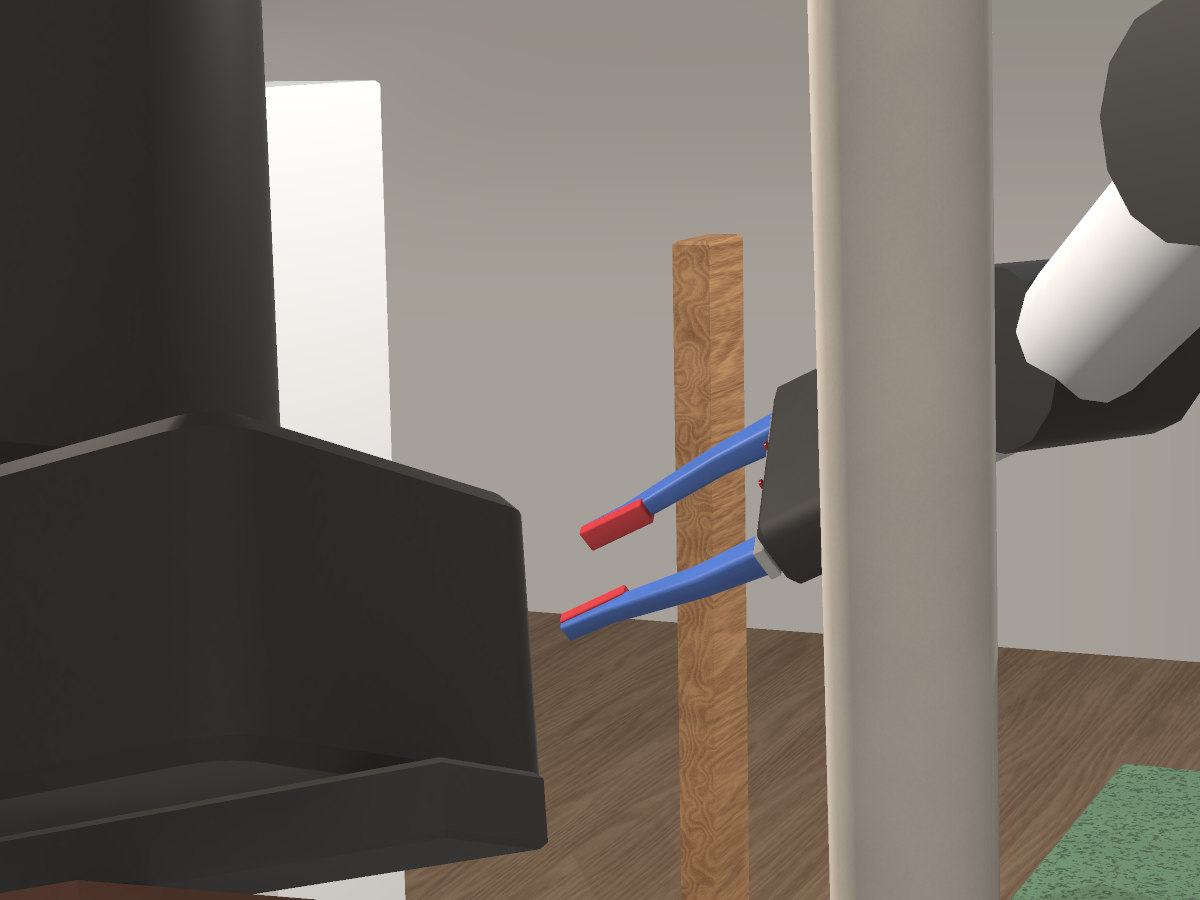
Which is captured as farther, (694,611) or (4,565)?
(694,611)

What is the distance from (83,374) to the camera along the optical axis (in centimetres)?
22.1

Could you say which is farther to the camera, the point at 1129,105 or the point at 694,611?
the point at 694,611

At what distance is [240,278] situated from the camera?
0.241 meters

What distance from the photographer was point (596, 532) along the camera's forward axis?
1432 millimetres

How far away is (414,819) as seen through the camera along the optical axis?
0.654 feet

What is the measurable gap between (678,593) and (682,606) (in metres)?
2.045

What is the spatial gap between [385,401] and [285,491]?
2.767 meters

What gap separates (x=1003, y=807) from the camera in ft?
14.859

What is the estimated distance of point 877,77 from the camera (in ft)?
1.949

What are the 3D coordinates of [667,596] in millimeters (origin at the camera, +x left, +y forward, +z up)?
(-33, 1336, -73)

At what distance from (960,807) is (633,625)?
5.298m

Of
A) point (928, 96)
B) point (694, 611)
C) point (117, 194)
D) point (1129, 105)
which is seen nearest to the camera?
point (117, 194)

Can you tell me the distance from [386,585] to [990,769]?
44.9 centimetres

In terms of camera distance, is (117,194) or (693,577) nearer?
(117,194)

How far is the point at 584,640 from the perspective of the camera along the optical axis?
5.792 metres

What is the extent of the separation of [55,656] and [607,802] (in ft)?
14.558

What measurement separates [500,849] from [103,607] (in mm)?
35

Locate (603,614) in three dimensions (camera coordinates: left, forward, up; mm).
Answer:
(-2, 1358, -83)

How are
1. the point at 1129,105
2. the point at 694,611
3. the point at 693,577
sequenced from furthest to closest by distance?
1. the point at 694,611
2. the point at 693,577
3. the point at 1129,105

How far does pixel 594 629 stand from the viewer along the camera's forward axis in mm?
1365

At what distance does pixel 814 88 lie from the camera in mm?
610

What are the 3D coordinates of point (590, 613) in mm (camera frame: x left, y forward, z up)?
(5, 1362, -83)
